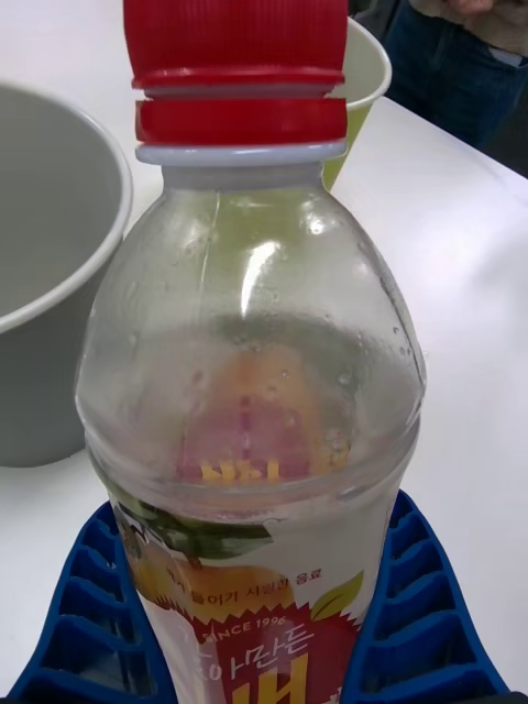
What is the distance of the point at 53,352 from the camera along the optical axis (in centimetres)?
22.3

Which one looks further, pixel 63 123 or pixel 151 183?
pixel 151 183

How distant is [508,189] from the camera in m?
0.706

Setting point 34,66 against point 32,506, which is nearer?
point 32,506

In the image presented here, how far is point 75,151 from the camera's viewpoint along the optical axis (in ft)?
0.911

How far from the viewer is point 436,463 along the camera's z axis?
16.77 inches

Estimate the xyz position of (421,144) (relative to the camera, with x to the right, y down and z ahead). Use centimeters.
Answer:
(27.1, -35.7, 73.1)

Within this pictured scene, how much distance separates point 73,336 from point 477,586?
384mm

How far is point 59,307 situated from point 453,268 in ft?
1.734

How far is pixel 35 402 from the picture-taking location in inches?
10.08

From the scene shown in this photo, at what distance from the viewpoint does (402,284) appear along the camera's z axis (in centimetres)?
54.8

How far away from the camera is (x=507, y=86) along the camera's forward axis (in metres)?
0.844

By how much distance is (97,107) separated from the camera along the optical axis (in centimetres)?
63.4

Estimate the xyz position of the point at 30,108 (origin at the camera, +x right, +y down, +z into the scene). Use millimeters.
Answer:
(-147, -156, 271)

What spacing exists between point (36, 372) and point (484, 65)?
979 mm

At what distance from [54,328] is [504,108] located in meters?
1.035

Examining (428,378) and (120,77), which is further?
(120,77)

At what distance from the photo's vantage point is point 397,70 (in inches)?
35.71

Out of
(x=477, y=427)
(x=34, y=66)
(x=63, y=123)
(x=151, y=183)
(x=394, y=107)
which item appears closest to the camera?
(x=63, y=123)

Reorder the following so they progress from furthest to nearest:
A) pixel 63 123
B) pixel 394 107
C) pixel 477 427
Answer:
pixel 394 107 > pixel 477 427 > pixel 63 123

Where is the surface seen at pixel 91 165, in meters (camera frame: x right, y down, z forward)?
(-0.109, -0.120, 0.274)

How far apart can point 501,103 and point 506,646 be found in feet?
3.138

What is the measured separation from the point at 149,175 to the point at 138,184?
0.023 m
